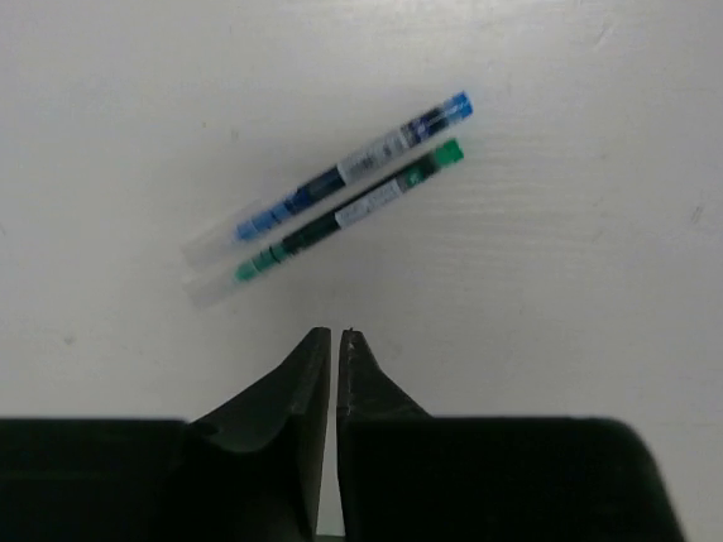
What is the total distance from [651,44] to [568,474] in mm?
208

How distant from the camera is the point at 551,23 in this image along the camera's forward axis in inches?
7.39

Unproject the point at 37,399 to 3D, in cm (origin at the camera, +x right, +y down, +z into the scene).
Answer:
(-18.3, 7.3, 27.3)

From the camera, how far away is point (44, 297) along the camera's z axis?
24.7cm

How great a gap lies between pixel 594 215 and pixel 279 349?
0.520ft

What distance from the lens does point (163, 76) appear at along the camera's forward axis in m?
0.203

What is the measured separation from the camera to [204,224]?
0.742 feet

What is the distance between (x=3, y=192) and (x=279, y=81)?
142mm

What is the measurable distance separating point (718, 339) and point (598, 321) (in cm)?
5.7

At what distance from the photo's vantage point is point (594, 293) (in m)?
0.227

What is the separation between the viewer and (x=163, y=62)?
0.201 meters

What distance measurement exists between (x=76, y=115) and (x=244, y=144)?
0.074 metres

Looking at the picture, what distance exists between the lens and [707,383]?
0.791ft

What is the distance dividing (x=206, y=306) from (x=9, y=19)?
14.3cm

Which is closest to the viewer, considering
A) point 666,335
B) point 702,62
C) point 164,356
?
point 702,62

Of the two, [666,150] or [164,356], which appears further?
[164,356]

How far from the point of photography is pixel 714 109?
0.641 feet

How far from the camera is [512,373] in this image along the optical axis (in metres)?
0.246

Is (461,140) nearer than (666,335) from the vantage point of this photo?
Yes

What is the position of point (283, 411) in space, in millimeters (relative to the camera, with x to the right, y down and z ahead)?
(-13, 24, 84)

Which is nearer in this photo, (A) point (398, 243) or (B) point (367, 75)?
(B) point (367, 75)

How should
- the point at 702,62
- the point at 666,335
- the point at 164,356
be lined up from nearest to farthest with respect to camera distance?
1. the point at 702,62
2. the point at 666,335
3. the point at 164,356

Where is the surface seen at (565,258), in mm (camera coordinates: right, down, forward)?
(91, -6, 222)
